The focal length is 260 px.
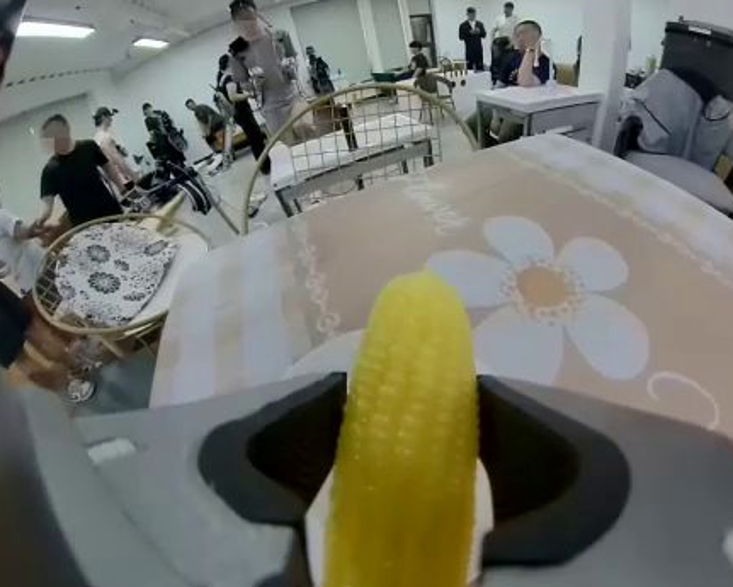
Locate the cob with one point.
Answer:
(403,470)

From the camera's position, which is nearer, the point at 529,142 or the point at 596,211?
the point at 596,211

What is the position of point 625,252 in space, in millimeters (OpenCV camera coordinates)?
(221, -26, 150)

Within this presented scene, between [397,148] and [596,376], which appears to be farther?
[397,148]

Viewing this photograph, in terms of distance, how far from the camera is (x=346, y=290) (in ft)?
0.711

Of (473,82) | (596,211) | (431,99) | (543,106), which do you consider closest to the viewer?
(596,211)

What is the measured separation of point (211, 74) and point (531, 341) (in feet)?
18.909

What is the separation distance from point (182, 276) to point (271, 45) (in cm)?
201.3

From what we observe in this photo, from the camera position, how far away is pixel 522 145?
29.7cm

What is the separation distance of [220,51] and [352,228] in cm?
556.0

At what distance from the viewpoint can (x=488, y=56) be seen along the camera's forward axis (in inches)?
122.64

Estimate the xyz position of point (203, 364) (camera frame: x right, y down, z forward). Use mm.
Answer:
(-140, 64, 207)

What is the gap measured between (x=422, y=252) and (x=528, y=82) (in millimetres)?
1816

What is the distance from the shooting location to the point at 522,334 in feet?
0.488

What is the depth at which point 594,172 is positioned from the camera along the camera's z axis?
0.218m

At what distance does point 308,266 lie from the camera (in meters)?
0.250

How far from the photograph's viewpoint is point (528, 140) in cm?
30.3

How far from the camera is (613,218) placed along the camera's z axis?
0.568 feet
